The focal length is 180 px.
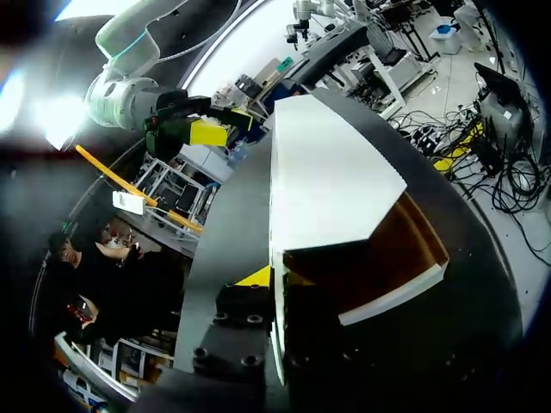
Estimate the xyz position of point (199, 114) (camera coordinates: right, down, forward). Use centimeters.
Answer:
(-11.8, -13.3, 23.5)

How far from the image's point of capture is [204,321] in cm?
30.3

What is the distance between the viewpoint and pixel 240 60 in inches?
135.70

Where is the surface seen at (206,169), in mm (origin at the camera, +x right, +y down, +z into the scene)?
(-1617, -741, 3893)

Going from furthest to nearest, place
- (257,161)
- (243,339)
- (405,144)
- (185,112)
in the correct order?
(257,161)
(185,112)
(405,144)
(243,339)

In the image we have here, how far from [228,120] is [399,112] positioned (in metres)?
1.57

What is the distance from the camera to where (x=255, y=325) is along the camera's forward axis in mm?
61

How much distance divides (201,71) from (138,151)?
267.3 cm

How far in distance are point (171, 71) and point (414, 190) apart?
5.01 metres

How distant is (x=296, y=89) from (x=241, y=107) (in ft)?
4.69

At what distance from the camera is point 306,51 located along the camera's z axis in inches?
115.79

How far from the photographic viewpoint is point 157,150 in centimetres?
22.0

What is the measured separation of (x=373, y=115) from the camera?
0.763 feet

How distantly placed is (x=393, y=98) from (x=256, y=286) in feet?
5.76

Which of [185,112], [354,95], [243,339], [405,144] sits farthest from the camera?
[354,95]

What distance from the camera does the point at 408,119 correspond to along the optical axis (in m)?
1.03

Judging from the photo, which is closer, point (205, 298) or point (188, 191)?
point (205, 298)

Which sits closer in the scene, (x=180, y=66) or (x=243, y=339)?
(x=243, y=339)

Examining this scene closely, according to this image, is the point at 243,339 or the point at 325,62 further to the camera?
the point at 325,62

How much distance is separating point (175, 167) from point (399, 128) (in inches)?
158.13

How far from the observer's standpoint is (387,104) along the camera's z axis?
121.6 centimetres

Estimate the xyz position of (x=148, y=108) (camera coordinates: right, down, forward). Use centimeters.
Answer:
(-17.7, -12.9, 18.0)

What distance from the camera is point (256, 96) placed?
12.574 feet
